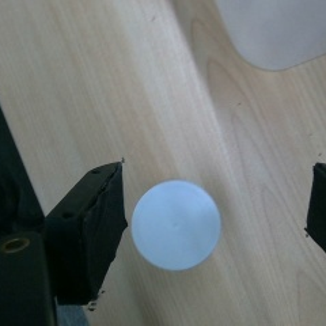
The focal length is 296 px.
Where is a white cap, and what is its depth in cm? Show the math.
Position in the image: (175, 224)
Opposite edges: (144, 256), (207, 193)
Apparent size = √((207 - 144)² + (256 - 193)²) = 89 px
Actual size ≈ 4.0 cm
Distance from the camera = focal length · actual size / apparent size = 296 · 4.0 / 89 = 13.3 cm
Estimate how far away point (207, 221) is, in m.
0.131
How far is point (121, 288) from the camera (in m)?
0.180
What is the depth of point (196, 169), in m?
0.184
